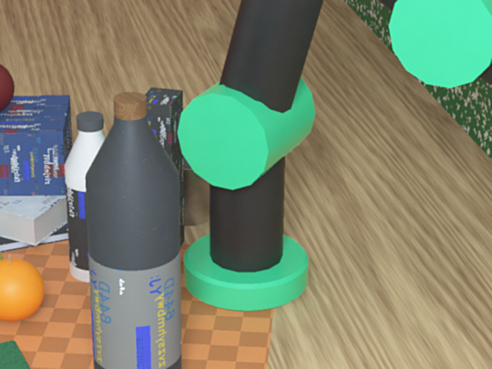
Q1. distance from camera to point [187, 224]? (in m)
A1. ~1.71m

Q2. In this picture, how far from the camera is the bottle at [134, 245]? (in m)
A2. ~1.28m

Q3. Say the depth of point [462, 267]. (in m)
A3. ~1.63m

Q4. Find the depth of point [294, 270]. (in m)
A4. ~1.54m

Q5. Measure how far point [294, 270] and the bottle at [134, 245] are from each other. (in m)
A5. ~0.31m

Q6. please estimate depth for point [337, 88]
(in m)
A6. ~2.14m

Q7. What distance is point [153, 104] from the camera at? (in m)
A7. ~1.56m

